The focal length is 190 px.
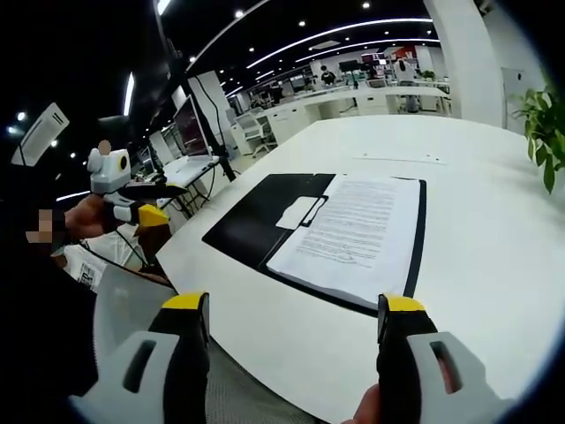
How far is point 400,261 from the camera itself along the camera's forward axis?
22.4 cm

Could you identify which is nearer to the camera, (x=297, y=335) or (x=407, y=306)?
(x=407, y=306)

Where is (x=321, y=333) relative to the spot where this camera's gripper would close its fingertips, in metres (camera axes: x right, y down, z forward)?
(0.037, 0.086, 0.074)

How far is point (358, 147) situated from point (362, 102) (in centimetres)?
188.4

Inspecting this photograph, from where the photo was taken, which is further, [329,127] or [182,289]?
[329,127]

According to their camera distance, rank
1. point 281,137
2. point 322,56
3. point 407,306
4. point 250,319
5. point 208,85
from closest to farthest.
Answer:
point 407,306
point 250,319
point 281,137
point 208,85
point 322,56

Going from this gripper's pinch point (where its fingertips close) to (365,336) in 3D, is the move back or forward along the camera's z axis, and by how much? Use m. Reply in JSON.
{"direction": "forward", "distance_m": 0.050}

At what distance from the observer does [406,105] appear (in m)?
3.17

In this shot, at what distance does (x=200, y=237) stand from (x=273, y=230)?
0.756ft

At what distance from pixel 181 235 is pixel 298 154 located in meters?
0.53

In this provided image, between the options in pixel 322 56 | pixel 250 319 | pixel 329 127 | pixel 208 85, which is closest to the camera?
pixel 250 319

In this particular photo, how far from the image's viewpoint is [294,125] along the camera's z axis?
2.55 m

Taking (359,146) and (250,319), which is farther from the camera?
(359,146)

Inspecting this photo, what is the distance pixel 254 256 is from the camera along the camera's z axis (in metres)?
0.35

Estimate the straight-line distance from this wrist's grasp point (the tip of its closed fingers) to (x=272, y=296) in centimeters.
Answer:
15.9

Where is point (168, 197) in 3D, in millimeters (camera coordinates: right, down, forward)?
(-229, -35, 300)

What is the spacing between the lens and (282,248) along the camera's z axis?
1.074 ft

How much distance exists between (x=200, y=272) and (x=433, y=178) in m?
0.57

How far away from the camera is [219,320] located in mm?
257

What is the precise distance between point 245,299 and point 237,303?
0.059 feet

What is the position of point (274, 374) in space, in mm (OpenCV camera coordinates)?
(-18, 197, 169)

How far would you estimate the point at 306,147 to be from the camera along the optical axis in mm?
735

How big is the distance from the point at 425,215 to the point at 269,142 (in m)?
3.40

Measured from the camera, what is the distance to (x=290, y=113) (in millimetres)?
2468

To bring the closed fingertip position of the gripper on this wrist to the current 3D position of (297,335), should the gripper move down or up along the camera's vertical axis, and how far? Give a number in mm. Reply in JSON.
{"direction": "down", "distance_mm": 93}

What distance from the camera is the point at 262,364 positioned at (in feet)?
0.60

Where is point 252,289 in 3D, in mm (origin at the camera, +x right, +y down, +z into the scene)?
(-62, 123, 292)
